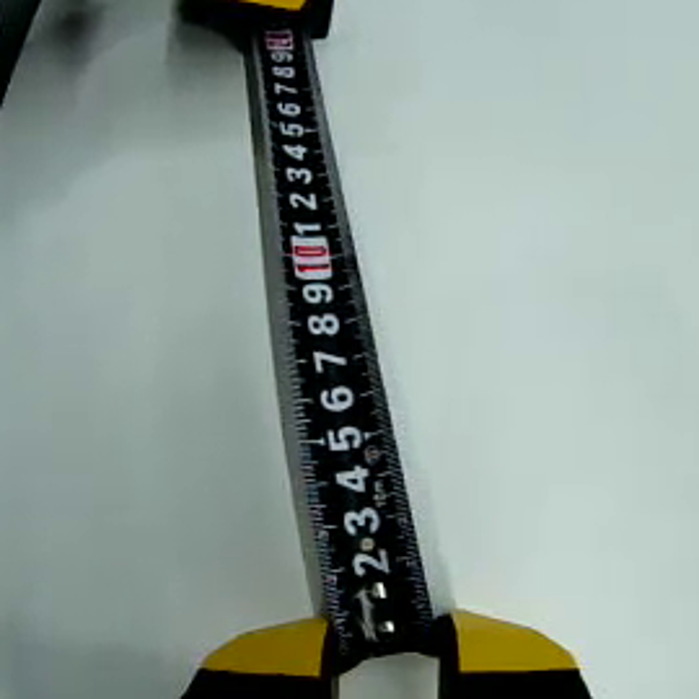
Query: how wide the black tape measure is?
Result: 0.023 meters
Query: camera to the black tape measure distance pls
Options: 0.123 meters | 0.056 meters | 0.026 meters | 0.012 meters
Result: 0.123 meters
